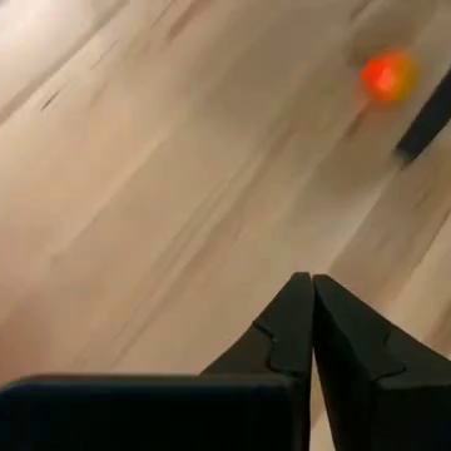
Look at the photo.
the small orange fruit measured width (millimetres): 35
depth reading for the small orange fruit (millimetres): 262
